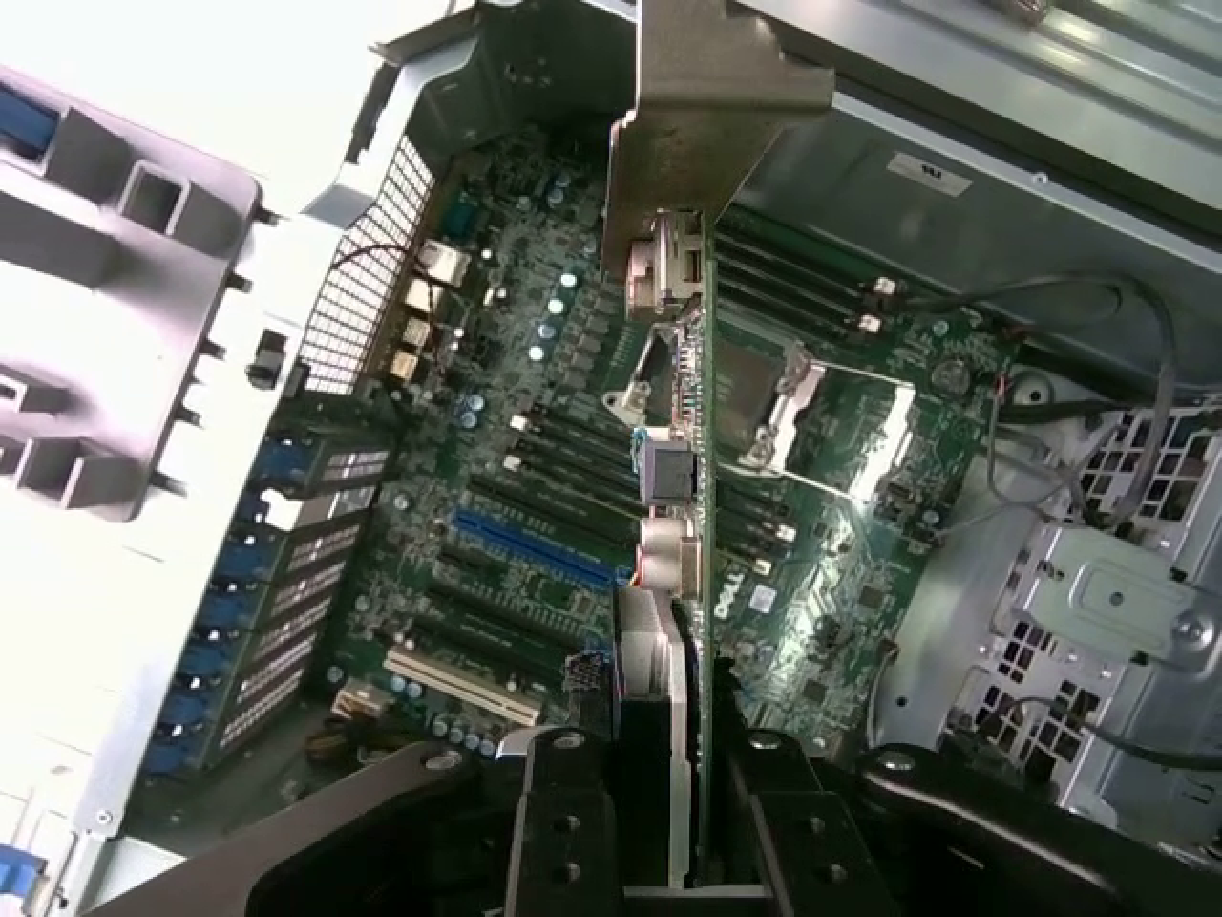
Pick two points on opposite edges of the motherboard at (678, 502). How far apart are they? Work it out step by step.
True size ≈ 29.6 cm
Endpoints: (392, 388), (910, 595)
Apparent size = √((910 − 392)² + (595 − 388)²) = 558 px
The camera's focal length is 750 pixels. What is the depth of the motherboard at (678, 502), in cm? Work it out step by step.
Depth = focal length × true size ÷ apparent size = 750 × 29.6 ÷ 558 = 39.8 cm
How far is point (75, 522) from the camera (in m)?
0.420
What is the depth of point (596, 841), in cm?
8.4
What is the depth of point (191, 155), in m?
0.409
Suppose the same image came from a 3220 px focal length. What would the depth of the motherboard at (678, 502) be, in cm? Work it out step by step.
Depth = focal length × true size ÷ apparent size = 3220 × 29.6 ÷ 558 = 170.8 cm
